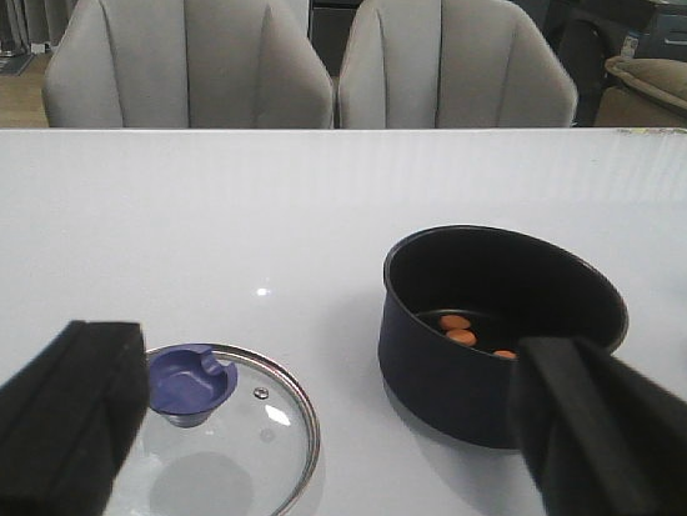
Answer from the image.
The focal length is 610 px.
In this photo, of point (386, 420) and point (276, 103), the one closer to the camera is point (386, 420).
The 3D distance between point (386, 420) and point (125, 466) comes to 177 mm.
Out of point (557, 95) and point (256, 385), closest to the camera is point (256, 385).
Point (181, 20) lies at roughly 1093 mm from the camera.
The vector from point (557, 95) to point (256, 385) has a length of 946 mm.
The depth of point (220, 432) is 424 mm.
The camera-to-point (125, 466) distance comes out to 394 mm.
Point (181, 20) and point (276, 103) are 225 mm apart.
